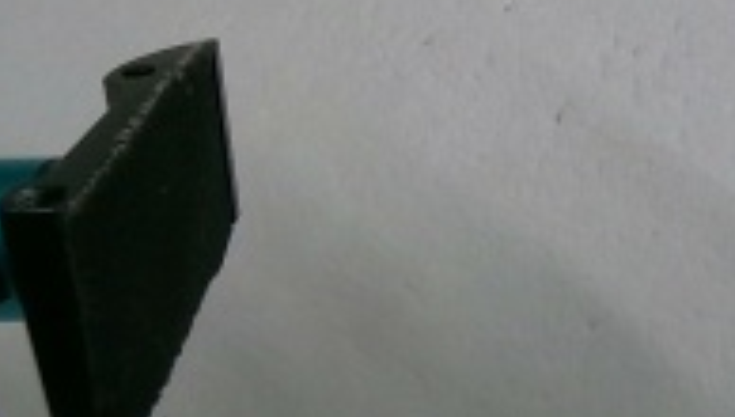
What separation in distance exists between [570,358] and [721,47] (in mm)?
75

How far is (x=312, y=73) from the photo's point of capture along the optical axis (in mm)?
151

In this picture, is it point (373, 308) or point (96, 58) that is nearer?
point (373, 308)

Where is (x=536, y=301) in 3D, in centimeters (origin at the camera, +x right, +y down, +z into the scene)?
(2.7, 1.5, 13.1)

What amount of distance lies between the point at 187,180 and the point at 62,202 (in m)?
0.02

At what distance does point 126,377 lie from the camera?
0.08 metres

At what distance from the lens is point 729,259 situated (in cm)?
13.5

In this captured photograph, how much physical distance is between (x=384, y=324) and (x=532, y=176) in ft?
0.12

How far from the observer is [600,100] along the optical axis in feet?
0.49

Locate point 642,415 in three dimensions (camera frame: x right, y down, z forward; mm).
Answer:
(41, 31, 122)

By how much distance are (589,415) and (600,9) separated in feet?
0.27

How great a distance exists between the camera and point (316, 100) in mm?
148

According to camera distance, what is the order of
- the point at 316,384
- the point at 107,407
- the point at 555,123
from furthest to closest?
the point at 555,123 > the point at 316,384 > the point at 107,407

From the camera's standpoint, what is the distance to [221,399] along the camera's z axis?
123mm

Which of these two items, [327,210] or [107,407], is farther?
[327,210]

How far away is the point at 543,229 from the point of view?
13.7cm

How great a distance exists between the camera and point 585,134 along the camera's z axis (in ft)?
0.48

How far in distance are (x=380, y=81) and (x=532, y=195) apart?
0.04 metres

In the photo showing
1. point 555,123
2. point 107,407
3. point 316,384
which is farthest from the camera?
point 555,123

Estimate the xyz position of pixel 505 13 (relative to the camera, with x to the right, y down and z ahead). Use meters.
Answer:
(0.028, -0.039, 0.160)

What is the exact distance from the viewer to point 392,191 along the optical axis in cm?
14.0

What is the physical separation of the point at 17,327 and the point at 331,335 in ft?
0.14

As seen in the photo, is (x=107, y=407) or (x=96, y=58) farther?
(x=96, y=58)
